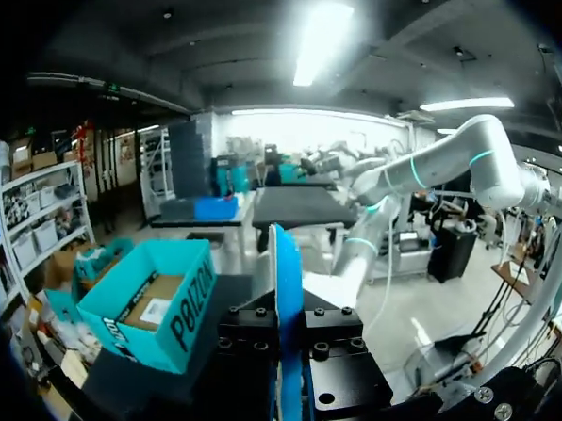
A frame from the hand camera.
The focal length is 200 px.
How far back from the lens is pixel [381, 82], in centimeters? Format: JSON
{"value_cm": 315}
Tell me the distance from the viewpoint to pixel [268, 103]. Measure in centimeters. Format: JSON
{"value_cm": 425}
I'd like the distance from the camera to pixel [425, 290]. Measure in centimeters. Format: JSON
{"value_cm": 148}
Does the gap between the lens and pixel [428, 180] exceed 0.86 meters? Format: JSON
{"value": false}
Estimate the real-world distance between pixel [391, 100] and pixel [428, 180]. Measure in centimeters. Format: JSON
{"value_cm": 518}
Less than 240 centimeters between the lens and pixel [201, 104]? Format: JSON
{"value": false}
